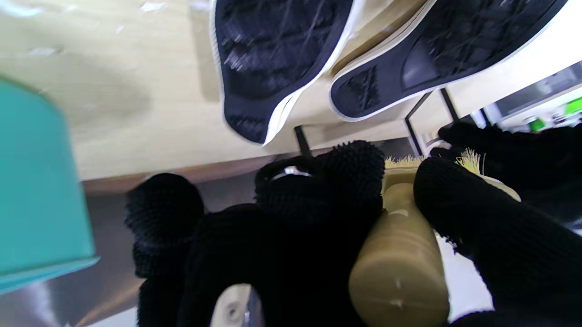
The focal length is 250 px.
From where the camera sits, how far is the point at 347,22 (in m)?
0.137

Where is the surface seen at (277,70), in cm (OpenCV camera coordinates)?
(-1.4, -6.5, 17.8)

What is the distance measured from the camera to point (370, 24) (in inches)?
9.81

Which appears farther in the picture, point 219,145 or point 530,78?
point 530,78

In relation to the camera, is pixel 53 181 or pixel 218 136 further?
pixel 218 136

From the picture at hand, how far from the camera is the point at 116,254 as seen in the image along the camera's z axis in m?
0.438

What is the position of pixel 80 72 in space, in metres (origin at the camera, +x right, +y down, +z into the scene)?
(-0.175, -0.071, 0.198)

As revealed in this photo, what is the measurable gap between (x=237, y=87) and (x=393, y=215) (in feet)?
0.576

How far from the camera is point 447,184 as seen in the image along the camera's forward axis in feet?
0.252

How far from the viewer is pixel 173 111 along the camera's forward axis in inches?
11.64

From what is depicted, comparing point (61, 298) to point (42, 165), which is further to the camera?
point (61, 298)

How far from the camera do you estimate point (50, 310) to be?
376mm

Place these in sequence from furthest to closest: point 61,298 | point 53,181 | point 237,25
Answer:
1. point 61,298
2. point 53,181
3. point 237,25

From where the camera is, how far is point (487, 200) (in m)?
0.068

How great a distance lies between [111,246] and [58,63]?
0.373m

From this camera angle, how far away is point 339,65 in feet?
0.998

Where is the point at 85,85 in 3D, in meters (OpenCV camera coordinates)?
(-0.183, -0.066, 0.212)

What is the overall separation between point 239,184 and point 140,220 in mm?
509

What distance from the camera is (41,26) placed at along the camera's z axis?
0.503 feet

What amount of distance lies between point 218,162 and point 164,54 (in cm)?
35.3

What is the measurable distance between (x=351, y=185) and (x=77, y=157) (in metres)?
0.406

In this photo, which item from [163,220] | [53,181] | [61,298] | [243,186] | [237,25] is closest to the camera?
[163,220]

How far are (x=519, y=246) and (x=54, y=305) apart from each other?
57.6 cm
